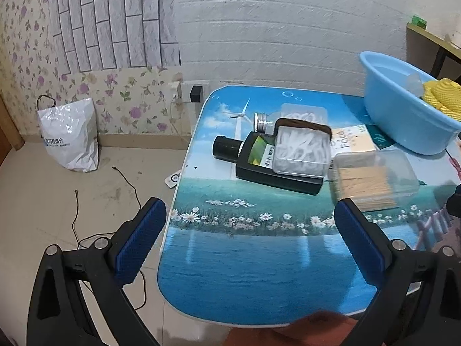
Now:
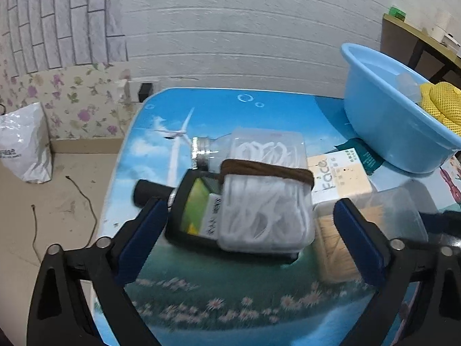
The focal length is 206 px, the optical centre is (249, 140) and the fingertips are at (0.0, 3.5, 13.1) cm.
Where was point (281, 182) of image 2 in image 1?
[312, 132]
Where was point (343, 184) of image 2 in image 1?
[354, 145]
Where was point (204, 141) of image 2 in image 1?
[262, 115]
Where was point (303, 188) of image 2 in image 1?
[325, 137]
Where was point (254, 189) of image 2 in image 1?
[295, 136]
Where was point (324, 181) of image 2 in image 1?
[342, 143]
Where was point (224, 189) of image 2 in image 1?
[277, 136]
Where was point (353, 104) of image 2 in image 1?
[369, 99]
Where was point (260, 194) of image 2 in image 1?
[299, 138]
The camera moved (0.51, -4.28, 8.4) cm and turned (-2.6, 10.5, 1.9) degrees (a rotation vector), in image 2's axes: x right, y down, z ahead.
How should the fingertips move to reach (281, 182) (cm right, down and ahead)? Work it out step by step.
Match in image 1: (312, 132)
Lens distortion: small
With the camera's turn undone = (312, 132) rotated by (2.6, -10.5, -1.9) degrees = (272, 122)
Parallax in y = 122 − 182 = -60 px
Pixels from centre = 122 − 140 = -18 px
Depth = (focal length × move down − pixels from centre × move ahead) ÷ parallax = (206 × (-4.28) − (-18) × 8.4) ÷ (-60) = (-881.68 − (-151.2)) ÷ (-60) = -730.48 ÷ (-60) = 12.2 cm
Right of the camera = (x − centre x) × depth ÷ focal length = (281 − 249) × 12.2 ÷ 206 = 1.9 cm
Down from the camera = (y − centre y) × depth ÷ focal length = (182 − 140) × 12.2 ÷ 206 = 2.5 cm
Offset = (right, down, depth) − fingertips = (1.9, 2.5, 12.2) − (0.0, 3.5, 13.1) = (1.9, -1.0, -0.9) cm
Is that point where the fingertips would close? maybe
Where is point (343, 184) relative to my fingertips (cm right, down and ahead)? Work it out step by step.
Match in image 1: (354, 145)
Lens distortion: noticeable, but triangulation still works here
With the camera's turn undone = (354, 145) rotated by (2.6, -10.5, -1.9) degrees = (310, 133)
Parallax in y = 133 − 184 = -51 px
Pixels from centre = 133 − 140 = -7 px
Depth = (focal length × move down − pixels from centre × move ahead) ÷ parallax = (206 × (-4.28) − (-7) × 8.4) ÷ (-51) = (-881.68 − (-58.8)) ÷ (-51) = -822.88 ÷ (-51) = 16.1 cm
Right of the camera ≈ 8.1 cm
Down from the camera ≈ 3.8 cm
Offset = (right, down, depth) − fingertips = (8.1, 3.8, 16.1) − (0.0, 3.5, 13.1) = (8.1, 0.3, 3.0) cm
Is that point where the fingertips would close? no
